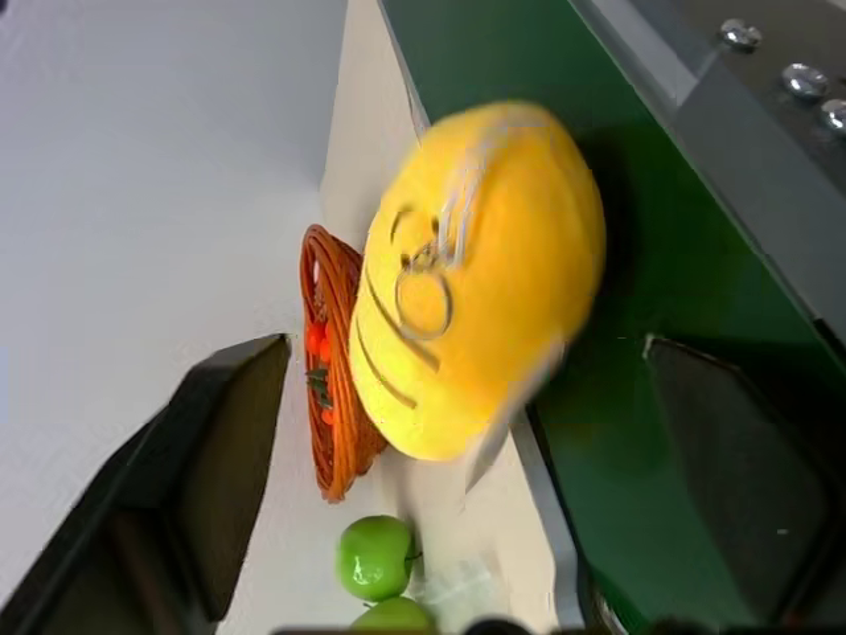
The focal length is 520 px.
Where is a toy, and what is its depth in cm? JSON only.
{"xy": [485, 248], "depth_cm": 10.6}
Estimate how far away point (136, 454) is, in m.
0.064
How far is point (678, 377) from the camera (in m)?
0.090
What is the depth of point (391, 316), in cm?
13.0
